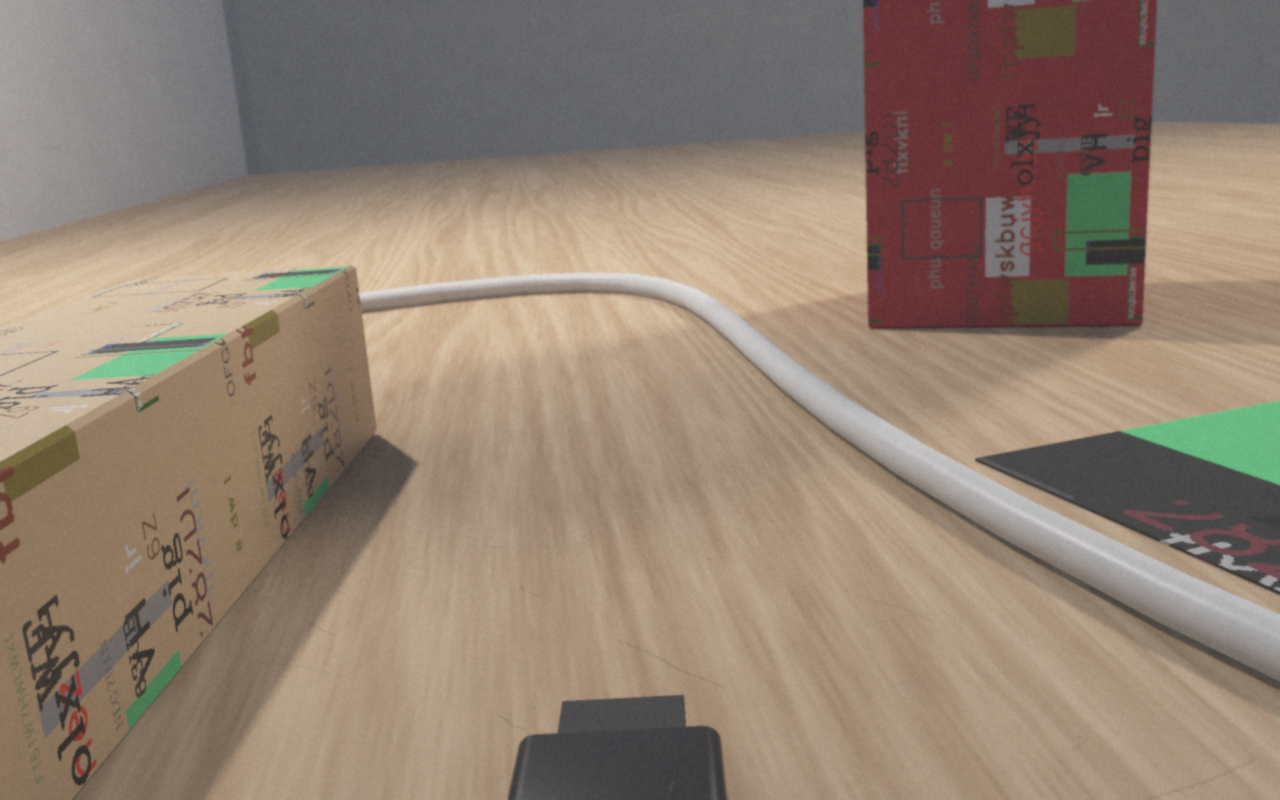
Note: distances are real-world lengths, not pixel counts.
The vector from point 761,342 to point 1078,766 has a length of 17.6 cm.
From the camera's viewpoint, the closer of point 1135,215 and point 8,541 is point 8,541.
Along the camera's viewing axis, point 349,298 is 23.4 cm out.
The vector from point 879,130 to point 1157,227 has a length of 23.1 cm.
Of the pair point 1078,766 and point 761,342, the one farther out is point 761,342.
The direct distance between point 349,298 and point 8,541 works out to 12.8 cm.
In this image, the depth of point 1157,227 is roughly 48.0 cm.
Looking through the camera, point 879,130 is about 30.6 cm away.
